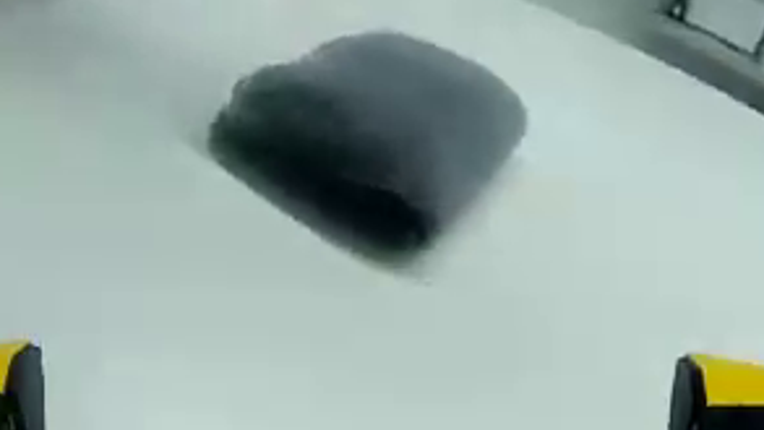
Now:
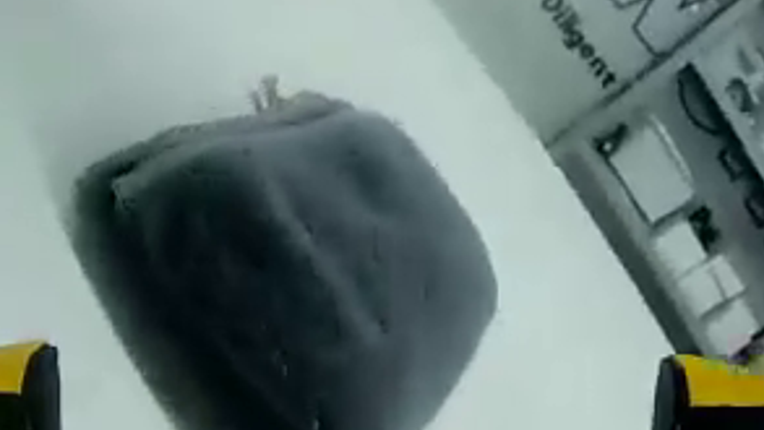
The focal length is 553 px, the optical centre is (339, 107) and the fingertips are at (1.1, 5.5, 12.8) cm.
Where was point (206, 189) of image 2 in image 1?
[275, 88]
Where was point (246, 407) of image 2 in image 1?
[354, 205]
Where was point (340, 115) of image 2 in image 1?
[354, 39]
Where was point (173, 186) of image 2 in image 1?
[255, 94]
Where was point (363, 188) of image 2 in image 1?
[381, 64]
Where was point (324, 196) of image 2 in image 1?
[353, 72]
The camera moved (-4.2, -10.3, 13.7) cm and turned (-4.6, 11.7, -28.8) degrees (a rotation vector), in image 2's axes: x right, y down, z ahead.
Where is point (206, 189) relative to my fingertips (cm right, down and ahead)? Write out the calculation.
Match in image 1: (275, 88)
Lens distortion: small
With the camera's turn undone = (275, 88) rotated by (4.6, -11.7, 28.8) degrees = (190, -16)
Parallax in y = -16 - 189 = -205 px
Pixels from centre = -16 - 107 = -123 px
Depth = (focal length * move down - pixels from centre * move ahead) / parallax = (553 * (-10.3) - (-123) * 13.7) / (-205) = (-5695.9 - (-1685.1)) / (-205) = -4010.8 / (-205) = 19.6 cm
Right of the camera = (x - centre x) * depth / focal length = (206 - 339) * 19.6 / 553 = -4.7 cm
Down from the camera = (y - centre y) * depth / focal length = (189 - 107) * 19.6 / 553 = 2.9 cm
From the fingertips = (right, down, depth) - fingertips = (-4.7, 2.9, 19.6) - (1.1, 5.5, 12.8) = (-5.8, -2.6, 6.8) cm
Is that point where the fingertips would close? no
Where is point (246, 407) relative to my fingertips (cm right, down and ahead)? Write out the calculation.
Match in image 1: (354, 205)
Lens distortion: too large to triangulate
Depth: about 16.9 cm
Right of the camera: about -3.2 cm
Down from the camera: about 10.4 cm
From the fingertips = (right, down, depth) - fingertips = (-3.2, 10.4, 16.9) - (1.1, 5.5, 12.8) = (-4.3, 4.9, 4.1) cm
Is that point where the fingertips would close? no
